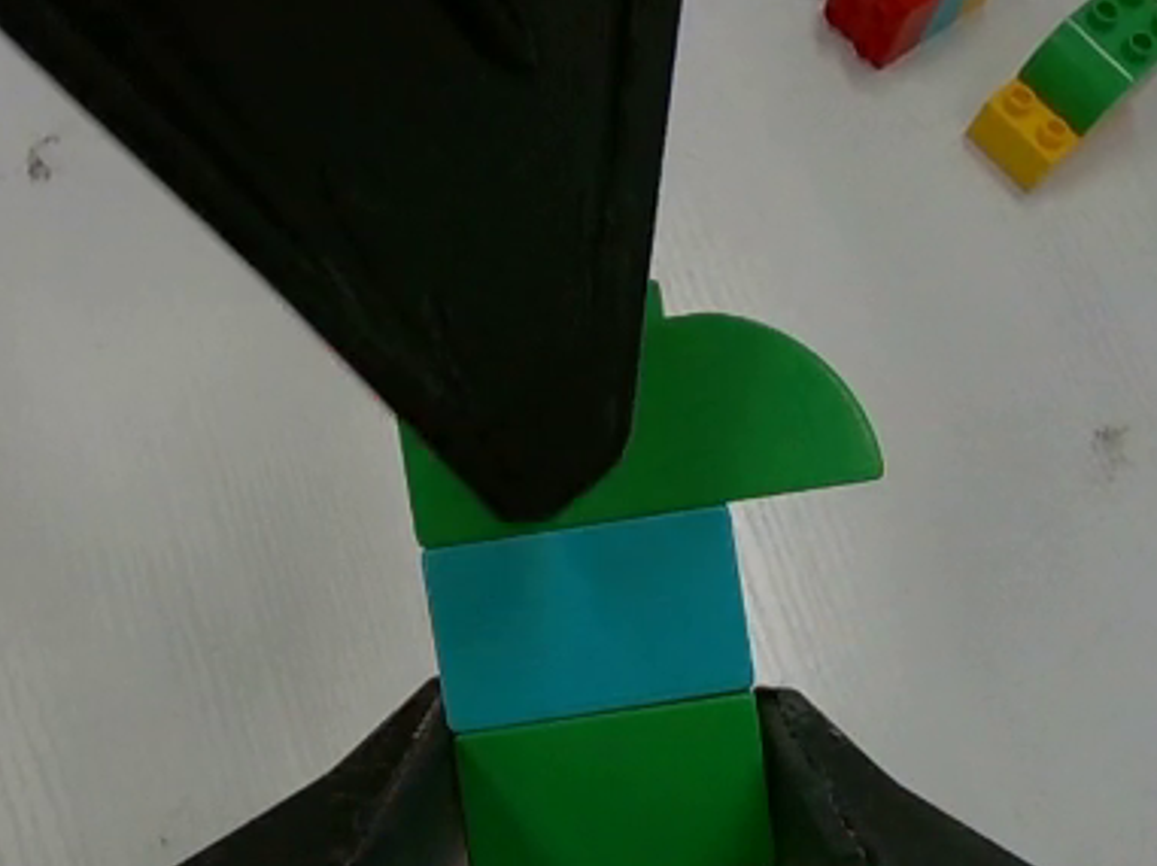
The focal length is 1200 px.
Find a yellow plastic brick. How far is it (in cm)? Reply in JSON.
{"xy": [1024, 138], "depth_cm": 40.3}
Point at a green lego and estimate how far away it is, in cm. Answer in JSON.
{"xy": [1125, 31], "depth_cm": 39.6}
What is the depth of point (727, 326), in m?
0.12
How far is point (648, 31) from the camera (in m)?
0.08
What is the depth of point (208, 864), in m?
0.09
